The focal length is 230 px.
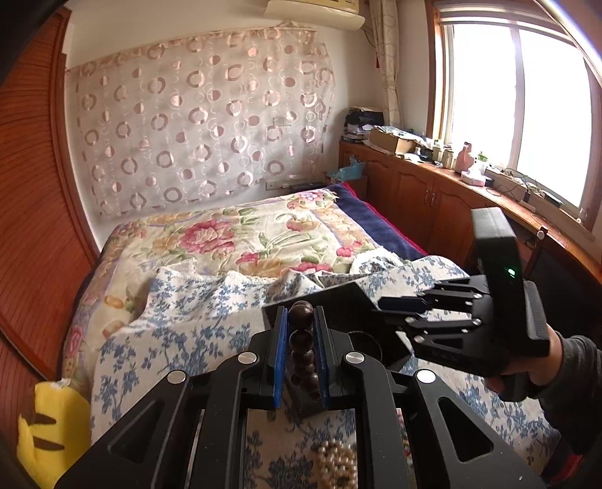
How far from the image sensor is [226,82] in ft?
4.570

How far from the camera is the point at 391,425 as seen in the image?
0.043m

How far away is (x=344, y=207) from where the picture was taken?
1.289m

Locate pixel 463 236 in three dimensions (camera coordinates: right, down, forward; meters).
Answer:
(0.991, -0.120, 1.151)

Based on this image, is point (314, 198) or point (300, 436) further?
point (314, 198)

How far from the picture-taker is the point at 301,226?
111.8cm

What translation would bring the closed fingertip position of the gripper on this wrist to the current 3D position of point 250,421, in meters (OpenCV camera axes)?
(-0.055, 0.144, 0.070)

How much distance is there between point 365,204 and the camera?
129.9 cm

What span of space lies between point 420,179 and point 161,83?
2.069 m

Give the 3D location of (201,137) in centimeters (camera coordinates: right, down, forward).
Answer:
(-80.7, -96.0, 157.7)

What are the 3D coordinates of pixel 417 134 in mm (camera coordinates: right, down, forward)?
(1026, -1069, 1649)

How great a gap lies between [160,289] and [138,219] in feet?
2.356

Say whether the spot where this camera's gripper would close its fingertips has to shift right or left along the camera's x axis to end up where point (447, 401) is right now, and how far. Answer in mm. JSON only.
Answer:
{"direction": "right", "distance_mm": 44}

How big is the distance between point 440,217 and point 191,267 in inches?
56.69

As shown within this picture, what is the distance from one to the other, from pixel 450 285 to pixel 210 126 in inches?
76.46

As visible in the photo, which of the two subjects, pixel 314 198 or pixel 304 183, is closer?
pixel 314 198

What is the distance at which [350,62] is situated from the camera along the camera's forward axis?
5.248 feet

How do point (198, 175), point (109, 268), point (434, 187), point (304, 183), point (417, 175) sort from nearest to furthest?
1. point (109, 268)
2. point (434, 187)
3. point (417, 175)
4. point (198, 175)
5. point (304, 183)

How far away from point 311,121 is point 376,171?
73.6 centimetres

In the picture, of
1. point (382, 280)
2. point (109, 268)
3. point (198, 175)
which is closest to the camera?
point (382, 280)

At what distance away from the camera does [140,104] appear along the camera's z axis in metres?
1.182

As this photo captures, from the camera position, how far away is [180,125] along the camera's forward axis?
1.442 m

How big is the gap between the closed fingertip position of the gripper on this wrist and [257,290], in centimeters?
62.0

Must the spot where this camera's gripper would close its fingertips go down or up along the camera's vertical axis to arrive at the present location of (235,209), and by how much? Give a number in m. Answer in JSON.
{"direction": "up", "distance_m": 0.299}

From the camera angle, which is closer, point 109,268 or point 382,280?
point 382,280

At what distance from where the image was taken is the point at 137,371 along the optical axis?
0.748 feet

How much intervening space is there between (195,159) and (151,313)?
1.526 meters
